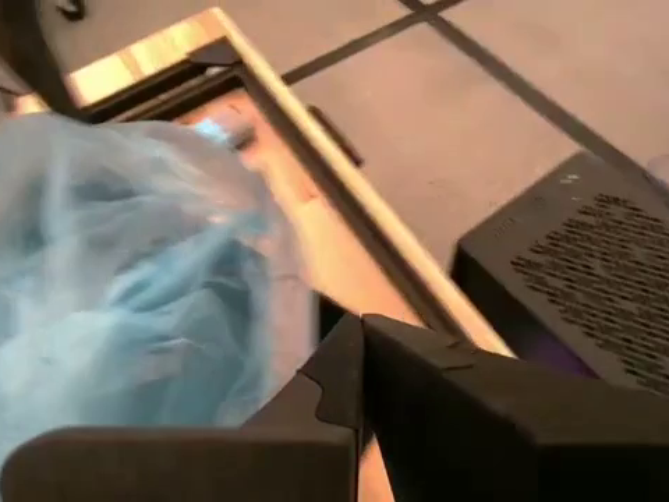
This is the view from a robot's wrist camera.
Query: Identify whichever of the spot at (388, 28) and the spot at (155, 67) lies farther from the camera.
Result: spot at (388, 28)
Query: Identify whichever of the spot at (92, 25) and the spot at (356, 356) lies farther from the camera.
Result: spot at (92, 25)
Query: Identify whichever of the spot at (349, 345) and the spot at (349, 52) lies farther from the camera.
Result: spot at (349, 52)
